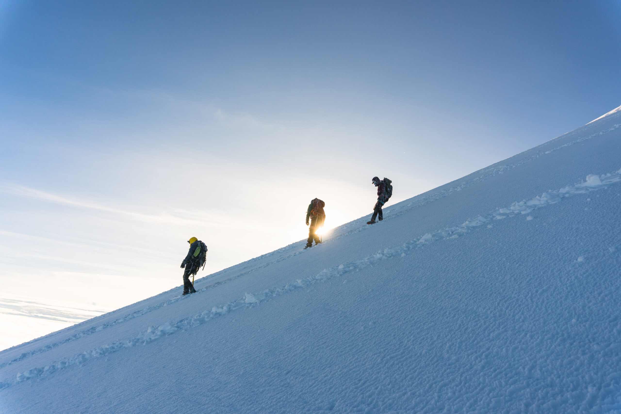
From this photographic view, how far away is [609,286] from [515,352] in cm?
104

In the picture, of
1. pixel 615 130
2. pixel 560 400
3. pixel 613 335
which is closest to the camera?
pixel 560 400

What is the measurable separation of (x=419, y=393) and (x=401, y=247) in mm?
3678

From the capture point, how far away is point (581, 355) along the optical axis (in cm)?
164

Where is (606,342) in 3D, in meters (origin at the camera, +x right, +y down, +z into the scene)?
(1.70, 0.77, 1.68)

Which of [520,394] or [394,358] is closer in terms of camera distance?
[520,394]

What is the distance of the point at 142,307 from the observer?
371 inches

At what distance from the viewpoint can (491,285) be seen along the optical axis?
271cm

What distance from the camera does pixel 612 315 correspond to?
186 cm

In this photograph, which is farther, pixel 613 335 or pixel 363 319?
pixel 363 319

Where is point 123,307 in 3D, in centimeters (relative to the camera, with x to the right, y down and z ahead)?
(-805, 434, 1261)

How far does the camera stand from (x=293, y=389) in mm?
2115

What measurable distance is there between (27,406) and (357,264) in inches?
176

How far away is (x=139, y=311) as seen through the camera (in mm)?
8375

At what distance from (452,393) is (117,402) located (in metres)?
2.82

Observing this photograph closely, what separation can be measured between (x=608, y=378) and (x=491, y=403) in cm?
58

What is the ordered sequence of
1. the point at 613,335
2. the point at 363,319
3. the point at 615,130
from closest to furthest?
the point at 613,335 → the point at 363,319 → the point at 615,130

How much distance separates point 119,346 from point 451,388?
489 cm

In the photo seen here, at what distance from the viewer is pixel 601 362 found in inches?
61.4

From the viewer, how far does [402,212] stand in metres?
11.1

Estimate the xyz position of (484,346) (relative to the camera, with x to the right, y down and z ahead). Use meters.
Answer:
(1.16, 0.93, 1.96)

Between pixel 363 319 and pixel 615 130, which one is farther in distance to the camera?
pixel 615 130

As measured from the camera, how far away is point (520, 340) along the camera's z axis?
6.24 feet
